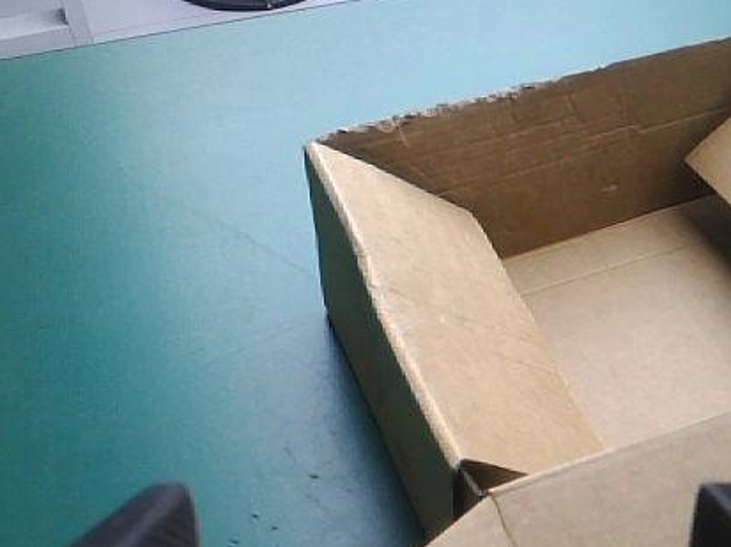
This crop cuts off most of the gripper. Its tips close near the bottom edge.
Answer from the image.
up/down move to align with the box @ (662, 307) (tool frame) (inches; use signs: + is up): -3.3
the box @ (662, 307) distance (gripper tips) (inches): 13.9
